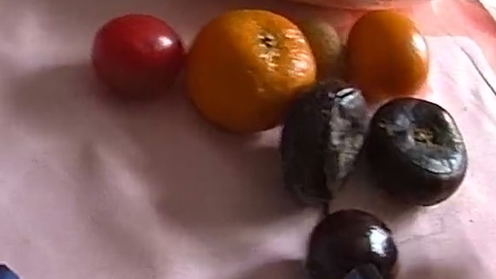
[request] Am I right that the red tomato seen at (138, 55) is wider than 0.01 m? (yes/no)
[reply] Yes.
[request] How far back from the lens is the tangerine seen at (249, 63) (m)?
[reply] It's roughly 0.171 m from the lens.
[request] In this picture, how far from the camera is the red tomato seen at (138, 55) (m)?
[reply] Depth: 0.179 m.
